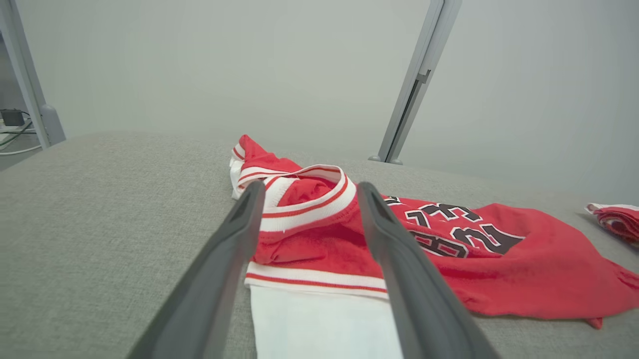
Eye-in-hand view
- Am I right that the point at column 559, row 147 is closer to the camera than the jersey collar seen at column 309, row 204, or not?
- no
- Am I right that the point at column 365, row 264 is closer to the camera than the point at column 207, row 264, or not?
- no
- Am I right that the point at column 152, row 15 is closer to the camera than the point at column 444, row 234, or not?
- no
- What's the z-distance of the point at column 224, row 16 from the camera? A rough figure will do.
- 563 mm
